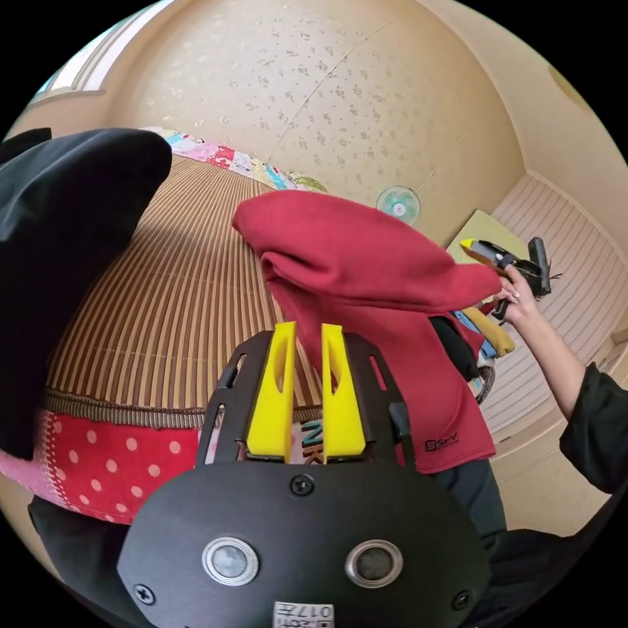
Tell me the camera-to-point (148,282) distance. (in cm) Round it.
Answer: 20 cm
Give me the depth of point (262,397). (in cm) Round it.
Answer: 8 cm
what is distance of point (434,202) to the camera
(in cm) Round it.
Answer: 216 cm
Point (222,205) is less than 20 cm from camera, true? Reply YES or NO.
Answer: NO
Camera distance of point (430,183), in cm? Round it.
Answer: 194 cm
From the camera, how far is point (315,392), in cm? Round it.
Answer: 23 cm
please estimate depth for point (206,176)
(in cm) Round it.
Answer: 58 cm
